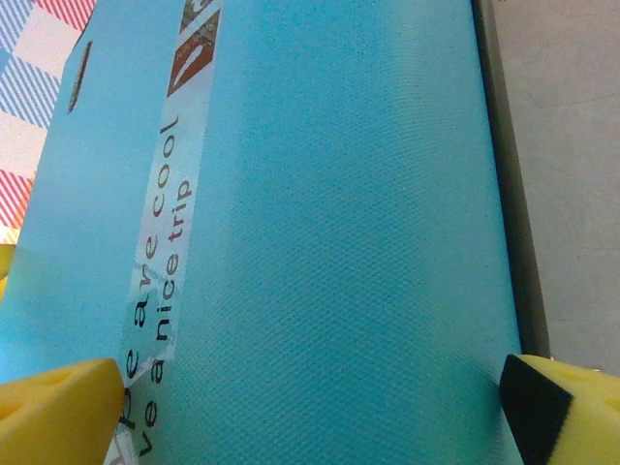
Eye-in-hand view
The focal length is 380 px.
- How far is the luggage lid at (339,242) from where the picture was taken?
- roughly 8.6 cm
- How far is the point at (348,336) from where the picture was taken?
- roughly 8.1 cm
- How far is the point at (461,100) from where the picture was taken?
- roughly 11.2 cm
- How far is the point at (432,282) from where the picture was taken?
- roughly 8.9 cm
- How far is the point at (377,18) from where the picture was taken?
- roughly 10.1 cm
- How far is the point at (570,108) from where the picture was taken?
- roughly 24.4 cm
